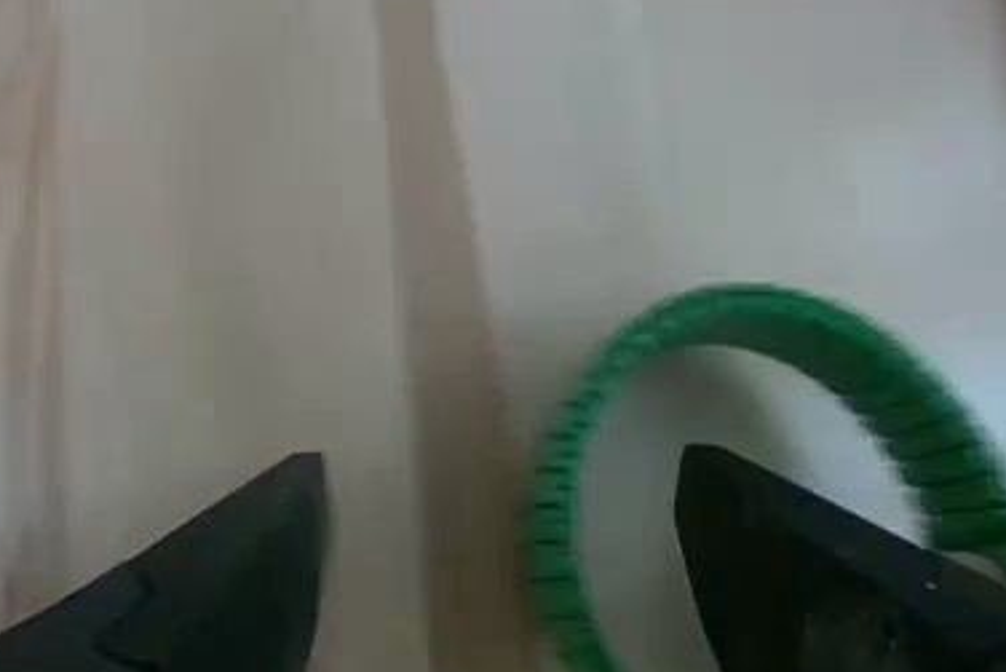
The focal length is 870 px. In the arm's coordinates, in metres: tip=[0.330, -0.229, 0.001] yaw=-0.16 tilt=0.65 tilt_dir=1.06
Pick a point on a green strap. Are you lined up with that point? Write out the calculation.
Green strap: at (777, 322)
Going straight down, the gripper lands at: (513, 483)
Gap right in the image ≈ 0.035 m
Gap up in the image ≈ 0.021 m
Image right, in the arm's axes = (cos(yaw), sin(yaw)) = (cos(-0.16), sin(-0.16)) = (0.987, -0.159)
Image up, in the arm's axes = (-sin(yaw), cos(yaw)) = (0.159, 0.987)
Move = gap right × image right + gap up × image up = 0.035 × (0.987, -0.159) + 0.021 × (0.159, 0.987) = (0.038, 0.015) m
Goal = tip + move = (0.330, -0.229) + (0.038, 0.015) = (0.368, -0.214) m
Distance to move = √(0.038² + 0.015²) = 0.041 m
Lined up (within 0.02 m)? 0.041 ≥ 0.02, so no
